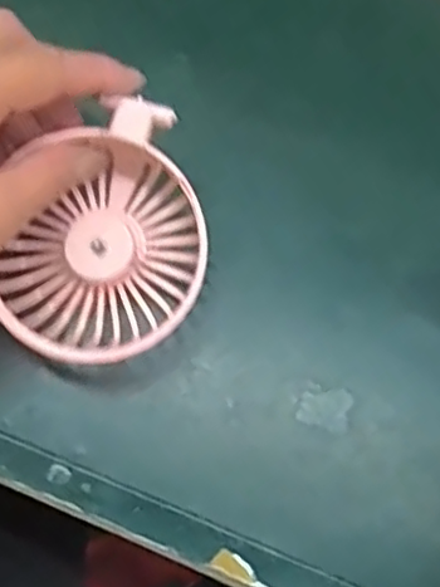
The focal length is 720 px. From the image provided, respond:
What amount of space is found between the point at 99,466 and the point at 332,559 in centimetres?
10.3

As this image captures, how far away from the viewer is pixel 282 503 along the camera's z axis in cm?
30.2

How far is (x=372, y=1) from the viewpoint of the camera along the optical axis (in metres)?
0.372

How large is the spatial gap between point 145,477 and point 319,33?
23.5 cm

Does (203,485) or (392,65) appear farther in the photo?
(392,65)

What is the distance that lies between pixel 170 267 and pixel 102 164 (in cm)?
5.1

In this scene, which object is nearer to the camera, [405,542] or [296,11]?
[405,542]

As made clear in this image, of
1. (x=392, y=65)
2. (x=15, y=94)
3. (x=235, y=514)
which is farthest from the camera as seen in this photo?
(x=392, y=65)

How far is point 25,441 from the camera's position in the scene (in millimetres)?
304

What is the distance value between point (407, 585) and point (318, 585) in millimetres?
38

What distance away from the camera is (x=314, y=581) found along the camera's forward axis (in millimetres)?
290

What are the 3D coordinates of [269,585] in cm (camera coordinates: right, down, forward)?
(2.0, 11.7, 28.9)

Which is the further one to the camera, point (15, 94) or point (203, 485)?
point (203, 485)

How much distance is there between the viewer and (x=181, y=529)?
29.7cm

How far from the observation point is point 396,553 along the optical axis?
300 mm

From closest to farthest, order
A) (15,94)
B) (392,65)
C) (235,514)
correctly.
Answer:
(15,94)
(235,514)
(392,65)

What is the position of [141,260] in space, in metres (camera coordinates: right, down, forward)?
(-0.033, -0.014, 0.312)

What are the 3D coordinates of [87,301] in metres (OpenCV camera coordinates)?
(-0.057, 0.003, 0.315)

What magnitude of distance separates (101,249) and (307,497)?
0.134m

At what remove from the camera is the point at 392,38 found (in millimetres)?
370

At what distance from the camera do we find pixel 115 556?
53.5 centimetres

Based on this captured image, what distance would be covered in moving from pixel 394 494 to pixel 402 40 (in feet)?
0.748

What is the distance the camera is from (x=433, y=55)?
367mm
